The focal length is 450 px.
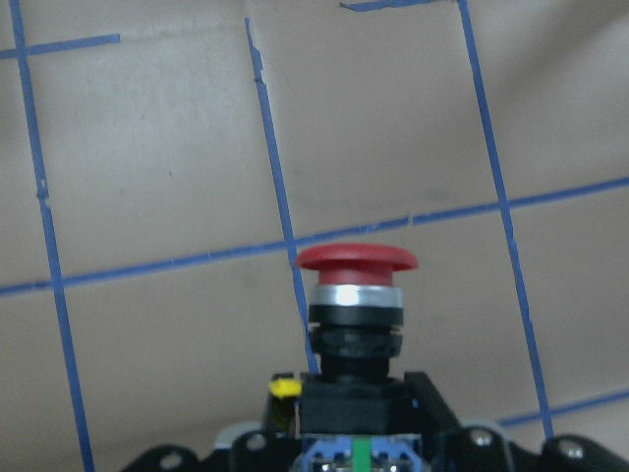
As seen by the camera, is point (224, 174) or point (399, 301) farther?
point (224, 174)

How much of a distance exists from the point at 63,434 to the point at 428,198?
44.9 centimetres

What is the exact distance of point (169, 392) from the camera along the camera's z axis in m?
0.464

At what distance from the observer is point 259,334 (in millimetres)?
474

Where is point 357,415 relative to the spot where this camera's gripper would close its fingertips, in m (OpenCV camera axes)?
(0.000, -0.008, -0.031)

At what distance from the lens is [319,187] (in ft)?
1.599

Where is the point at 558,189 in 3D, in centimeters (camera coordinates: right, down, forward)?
(26.7, -4.9, 50.8)

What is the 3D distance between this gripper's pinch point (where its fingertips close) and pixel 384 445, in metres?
0.036

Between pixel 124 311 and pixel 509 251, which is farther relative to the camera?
pixel 509 251

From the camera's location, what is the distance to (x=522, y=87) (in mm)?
511

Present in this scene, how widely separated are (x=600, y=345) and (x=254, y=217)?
40.6 cm

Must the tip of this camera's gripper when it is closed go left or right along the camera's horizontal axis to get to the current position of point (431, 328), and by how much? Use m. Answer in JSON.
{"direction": "right", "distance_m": 0.109}

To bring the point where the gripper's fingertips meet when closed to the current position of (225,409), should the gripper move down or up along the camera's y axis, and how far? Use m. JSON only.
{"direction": "down", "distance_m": 0.122}

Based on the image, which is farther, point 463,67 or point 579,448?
point 463,67

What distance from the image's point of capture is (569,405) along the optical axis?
495mm

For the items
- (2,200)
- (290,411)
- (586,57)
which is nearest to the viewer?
(290,411)

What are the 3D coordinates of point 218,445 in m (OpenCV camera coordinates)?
(-0.024, 0.051, 0.109)

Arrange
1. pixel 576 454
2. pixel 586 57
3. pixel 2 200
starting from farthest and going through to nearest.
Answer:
pixel 586 57, pixel 2 200, pixel 576 454

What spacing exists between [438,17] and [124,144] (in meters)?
0.370

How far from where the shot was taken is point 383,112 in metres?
0.497

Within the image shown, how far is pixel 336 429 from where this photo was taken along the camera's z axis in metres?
0.127

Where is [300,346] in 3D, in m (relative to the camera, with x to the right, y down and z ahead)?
(-0.021, 0.119, 0.476)

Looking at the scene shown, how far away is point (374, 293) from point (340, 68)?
1.327 ft

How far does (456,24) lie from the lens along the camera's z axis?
1.670 ft

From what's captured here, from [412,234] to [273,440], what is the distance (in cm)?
39.9

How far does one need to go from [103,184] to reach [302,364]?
0.278 m

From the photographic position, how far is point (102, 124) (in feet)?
1.553
